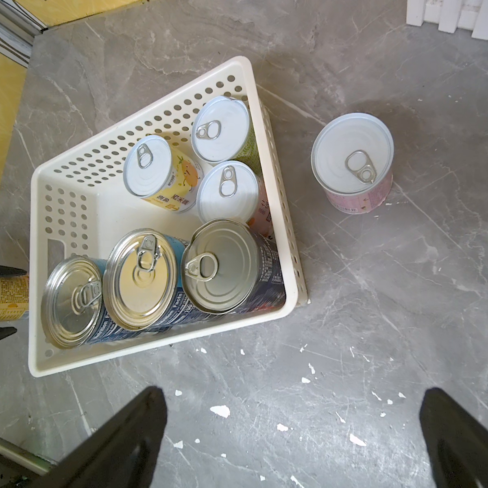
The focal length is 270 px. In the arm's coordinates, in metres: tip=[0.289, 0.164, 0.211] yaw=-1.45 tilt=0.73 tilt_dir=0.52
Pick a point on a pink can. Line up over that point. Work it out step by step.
Pink can: at (351, 158)
Spot straight below the gripper: (351, 337)
Gap right in the picture ≈ 0.013 m
Gap up in the picture ≈ 0.157 m
Picture right, in the arm's axes = (cos(yaw), sin(yaw)) = (cos(-1.45), sin(-1.45)) = (0.121, -0.993)
Picture up, in the arm's axes = (-sin(yaw), cos(yaw)) = (0.993, 0.121)
Move = gap right * picture right + gap up * picture up = 0.013 * (0.121, -0.993) + 0.157 * (0.993, 0.121) = (0.157, 0.006) m
Goal = tip + move = (0.289, 0.164) + (0.157, 0.006) = (0.446, 0.170) m
Distance to move = sqrt(0.157^2 + 0.006^2) = 0.157 m
Lined up before moving (within 0.02 m)? 0.157 >= 0.02, so no
